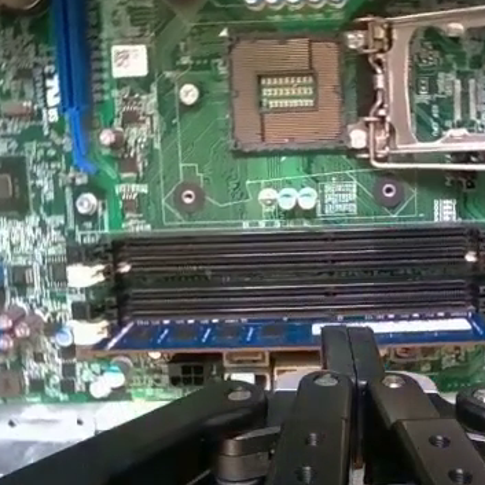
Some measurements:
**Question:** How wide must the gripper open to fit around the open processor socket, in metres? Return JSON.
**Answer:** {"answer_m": 0.039}

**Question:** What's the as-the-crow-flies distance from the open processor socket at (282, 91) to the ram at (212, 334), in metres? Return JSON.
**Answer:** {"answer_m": 0.090}

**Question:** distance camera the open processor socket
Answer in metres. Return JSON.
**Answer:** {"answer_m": 0.198}

